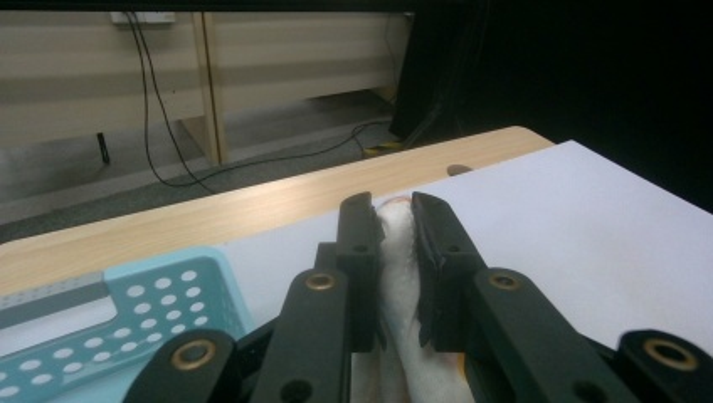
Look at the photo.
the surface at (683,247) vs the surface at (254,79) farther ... surface at (254,79)
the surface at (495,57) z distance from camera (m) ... 1.35
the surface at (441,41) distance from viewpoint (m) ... 1.38
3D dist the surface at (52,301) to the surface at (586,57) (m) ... 1.29
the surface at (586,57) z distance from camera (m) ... 1.06
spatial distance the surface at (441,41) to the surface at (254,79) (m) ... 0.73
